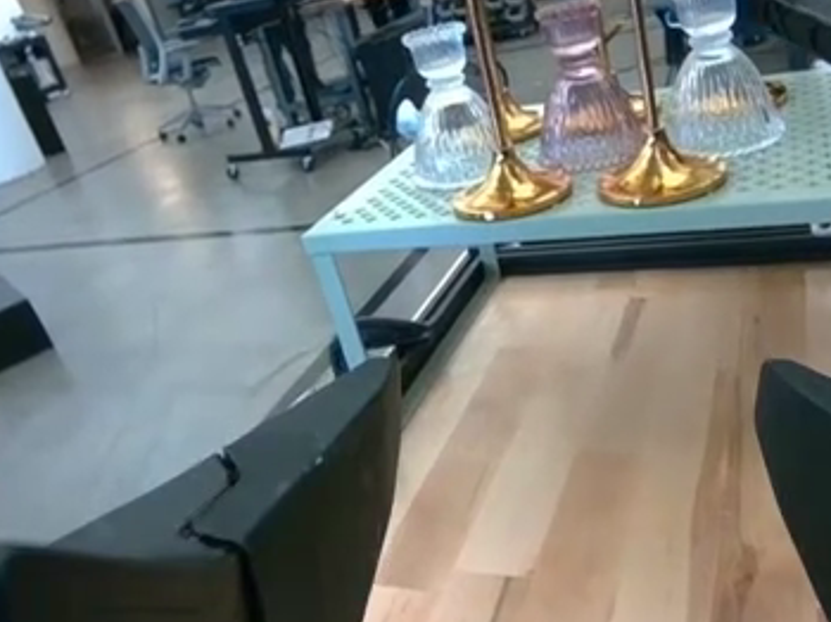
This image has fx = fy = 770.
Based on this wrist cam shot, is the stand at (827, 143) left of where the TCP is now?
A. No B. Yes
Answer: A
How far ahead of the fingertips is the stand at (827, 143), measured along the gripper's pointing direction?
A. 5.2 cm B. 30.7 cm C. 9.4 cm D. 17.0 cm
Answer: B
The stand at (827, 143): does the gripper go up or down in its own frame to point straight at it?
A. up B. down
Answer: B
